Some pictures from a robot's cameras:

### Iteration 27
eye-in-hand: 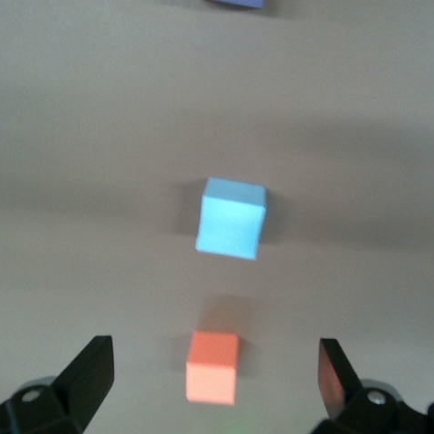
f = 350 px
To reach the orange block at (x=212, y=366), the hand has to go left.
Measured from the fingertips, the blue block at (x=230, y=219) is 19.1 cm away.

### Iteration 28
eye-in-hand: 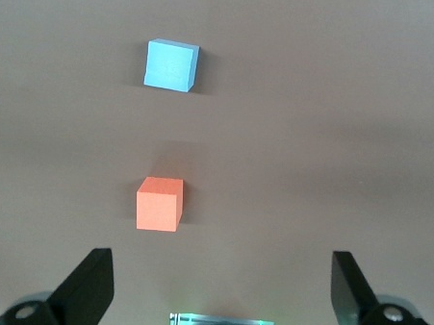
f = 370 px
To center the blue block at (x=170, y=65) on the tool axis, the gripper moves 9.4 cm left and 9.9 cm up.
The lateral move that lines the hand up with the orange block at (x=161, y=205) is 12.1 cm left.
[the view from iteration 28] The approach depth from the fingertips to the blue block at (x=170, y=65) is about 35.6 cm.
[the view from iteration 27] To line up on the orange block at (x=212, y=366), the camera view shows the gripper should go down.
